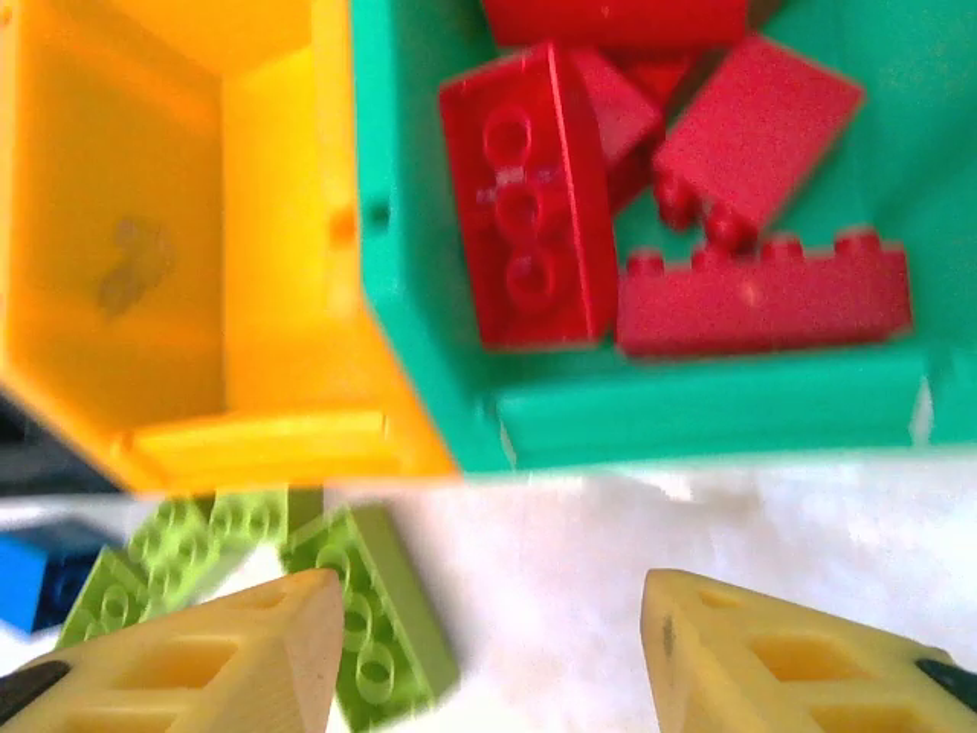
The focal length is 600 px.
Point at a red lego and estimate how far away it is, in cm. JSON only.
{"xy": [718, 306], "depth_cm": 14.1}
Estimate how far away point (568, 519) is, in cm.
18.4
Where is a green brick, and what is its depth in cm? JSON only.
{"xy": [399, 665], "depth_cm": 17.7}
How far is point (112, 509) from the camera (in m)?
0.253
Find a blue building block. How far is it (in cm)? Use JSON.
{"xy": [46, 558], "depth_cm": 22.1}
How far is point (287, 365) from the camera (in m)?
0.221
